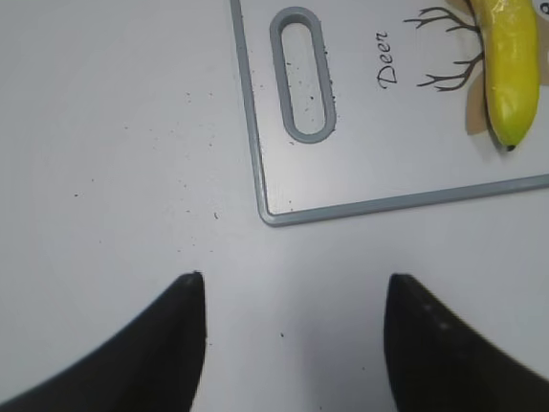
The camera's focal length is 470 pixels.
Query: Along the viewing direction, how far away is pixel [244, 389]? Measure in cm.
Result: 34.0
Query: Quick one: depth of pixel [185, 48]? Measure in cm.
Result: 37.9
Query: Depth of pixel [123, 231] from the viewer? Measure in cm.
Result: 36.4
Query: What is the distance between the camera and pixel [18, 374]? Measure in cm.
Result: 35.6
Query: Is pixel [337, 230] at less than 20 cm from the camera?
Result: no
